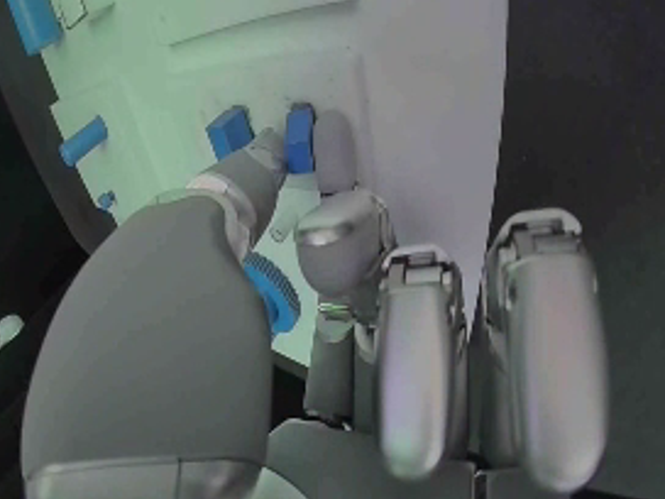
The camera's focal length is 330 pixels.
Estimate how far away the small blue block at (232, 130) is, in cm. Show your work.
True span: about 1.9 cm
Edge pixels: (210, 142), (249, 121)
Apparent span = sqrt((249 - 210)^2 + (142 - 121)^2) = 44 px
Distance from the camera = focal length * true span / apparent span = 330 * 1.9 / 44 = 14.2 cm
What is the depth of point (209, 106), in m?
0.16
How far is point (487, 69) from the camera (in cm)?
9.7
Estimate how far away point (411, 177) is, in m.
0.14
